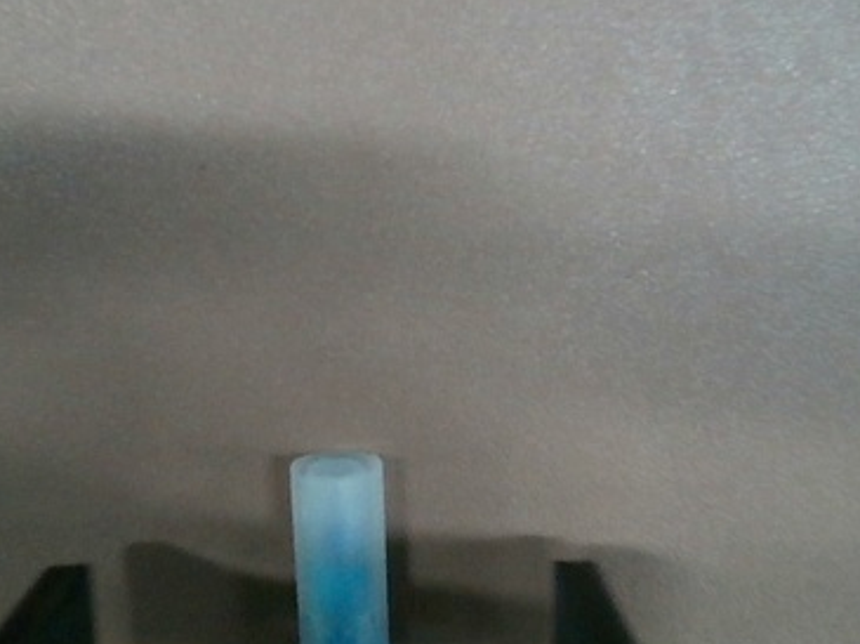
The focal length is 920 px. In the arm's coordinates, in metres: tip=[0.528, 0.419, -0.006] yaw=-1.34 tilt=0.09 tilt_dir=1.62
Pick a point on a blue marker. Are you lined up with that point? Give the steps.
Blue marker: at (342, 635)
Going straight down, the gripper lands at: (322, 590)
Error right in the image: about 0.006 m
Error up in the image: about 0.003 m
Image right, in the arm's axes = (cos(yaw), sin(yaw)) = (cos(-1.34), sin(-1.34)) = (0.229, -0.973)
Image up, in the arm's axes = (-sin(yaw), cos(yaw)) = (0.973, 0.229)
Move = error right * image right + error up * image up = 0.006 * (0.229, -0.973) + 0.003 * (0.973, 0.229) = (0.004, -0.005) m
Goal = tip + move = (0.528, 0.419) + (0.004, -0.005) = (0.532, 0.414) m
Length of the move = sqrt(0.004^2 + (-0.005)^2) = 0.006 m
Lined up (within 0.02 m)? 0.006 < 0.02, so yes
